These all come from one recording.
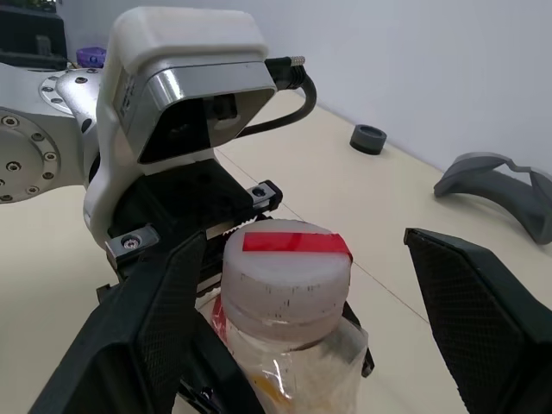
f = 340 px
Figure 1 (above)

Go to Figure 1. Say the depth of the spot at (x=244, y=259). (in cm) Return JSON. {"estimate_cm": 10.3}
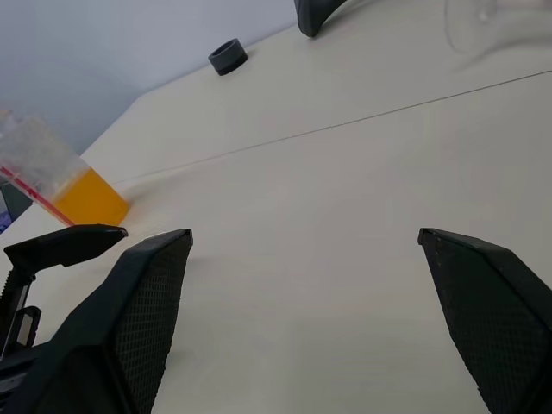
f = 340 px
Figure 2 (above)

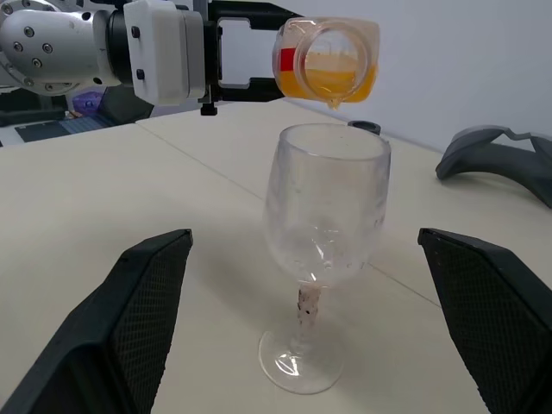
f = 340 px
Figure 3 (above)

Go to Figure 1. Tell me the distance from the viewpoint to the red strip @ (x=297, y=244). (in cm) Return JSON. {"estimate_cm": 10.8}
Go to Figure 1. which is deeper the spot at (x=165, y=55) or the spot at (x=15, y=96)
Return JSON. {"estimate": "spot at (x=15, y=96)"}
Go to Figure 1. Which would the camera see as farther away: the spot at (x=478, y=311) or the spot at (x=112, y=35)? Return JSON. {"estimate": "spot at (x=112, y=35)"}
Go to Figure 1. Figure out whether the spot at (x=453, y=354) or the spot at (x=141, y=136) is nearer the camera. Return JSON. {"estimate": "spot at (x=453, y=354)"}
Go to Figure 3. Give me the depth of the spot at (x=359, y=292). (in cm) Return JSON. {"estimate_cm": 31.2}
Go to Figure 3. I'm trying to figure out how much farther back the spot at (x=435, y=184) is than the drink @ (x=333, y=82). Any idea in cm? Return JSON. {"estimate_cm": 33.2}
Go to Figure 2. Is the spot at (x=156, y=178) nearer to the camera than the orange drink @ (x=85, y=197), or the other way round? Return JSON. {"estimate": "orange drink @ (x=85, y=197)"}
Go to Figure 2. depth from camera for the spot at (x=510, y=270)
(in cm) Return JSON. {"estimate_cm": 6.8}
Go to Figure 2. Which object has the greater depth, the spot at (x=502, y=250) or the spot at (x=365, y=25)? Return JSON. {"estimate": "spot at (x=365, y=25)"}
